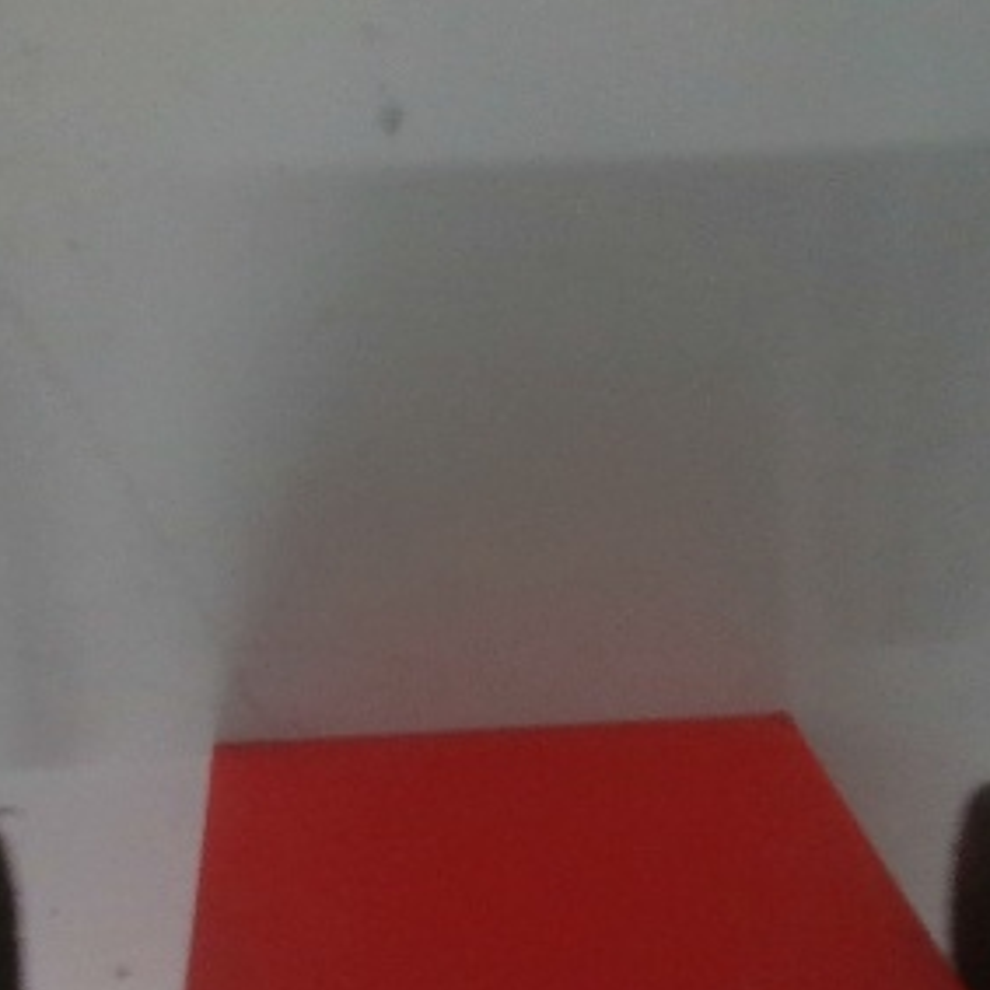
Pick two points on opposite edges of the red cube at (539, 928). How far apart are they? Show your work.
Physical size ≈ 5.3 cm
Edges: (194, 928), (921, 928)
Size in pixels = 921 − 194 = 727 px
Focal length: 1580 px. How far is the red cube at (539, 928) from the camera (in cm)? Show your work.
Depth = focal length × physical size ÷ size in pixels = 1580 × 5.3 ÷ 727 = 11.5 cm
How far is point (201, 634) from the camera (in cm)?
13.6
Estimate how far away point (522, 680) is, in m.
0.140
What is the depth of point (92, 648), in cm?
13.5
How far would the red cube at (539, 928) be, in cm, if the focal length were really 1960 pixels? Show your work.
Depth = focal length × physical size ÷ size in pixels = 1960 × 5.3 ÷ 727 = 14.3 cm
